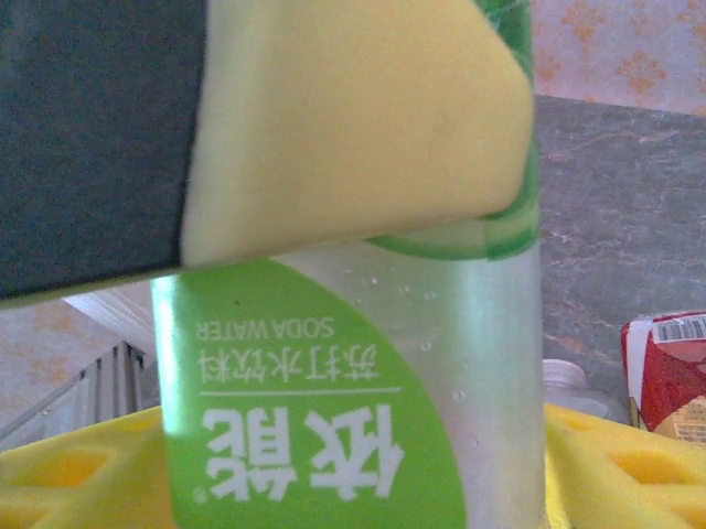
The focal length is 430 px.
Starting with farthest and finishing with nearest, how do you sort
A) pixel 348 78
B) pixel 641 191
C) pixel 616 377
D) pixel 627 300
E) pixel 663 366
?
pixel 641 191 > pixel 627 300 > pixel 616 377 > pixel 663 366 > pixel 348 78

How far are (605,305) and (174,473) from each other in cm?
38.1

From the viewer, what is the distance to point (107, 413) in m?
0.559

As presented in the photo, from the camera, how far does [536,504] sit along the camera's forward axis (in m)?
0.066

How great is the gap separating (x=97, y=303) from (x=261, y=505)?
0.375 metres

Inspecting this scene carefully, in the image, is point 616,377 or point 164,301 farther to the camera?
point 616,377

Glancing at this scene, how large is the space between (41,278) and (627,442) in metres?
0.084

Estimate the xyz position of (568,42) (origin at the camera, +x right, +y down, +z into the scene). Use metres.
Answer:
(0.276, -0.286, 0.559)

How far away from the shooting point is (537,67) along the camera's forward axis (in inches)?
24.66

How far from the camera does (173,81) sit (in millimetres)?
33

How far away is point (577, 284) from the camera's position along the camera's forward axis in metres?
0.388

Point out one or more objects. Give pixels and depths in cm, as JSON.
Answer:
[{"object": "label", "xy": [321, 419], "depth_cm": 5.7}]

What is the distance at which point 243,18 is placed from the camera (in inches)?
1.30

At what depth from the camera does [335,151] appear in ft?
0.123

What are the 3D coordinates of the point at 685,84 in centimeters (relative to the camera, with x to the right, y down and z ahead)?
(36.0, -19.4, 46.9)

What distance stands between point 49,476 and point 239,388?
0.041 m

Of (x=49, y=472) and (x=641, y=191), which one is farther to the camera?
(x=641, y=191)

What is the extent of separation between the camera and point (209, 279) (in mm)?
57
